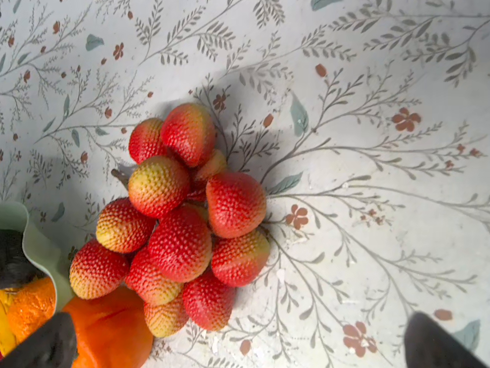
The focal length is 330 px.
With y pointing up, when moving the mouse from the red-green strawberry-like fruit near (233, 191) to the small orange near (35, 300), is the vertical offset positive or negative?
negative
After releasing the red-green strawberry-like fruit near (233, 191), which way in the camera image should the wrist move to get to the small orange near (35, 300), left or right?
left
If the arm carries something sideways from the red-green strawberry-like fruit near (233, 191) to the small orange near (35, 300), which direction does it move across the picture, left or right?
left
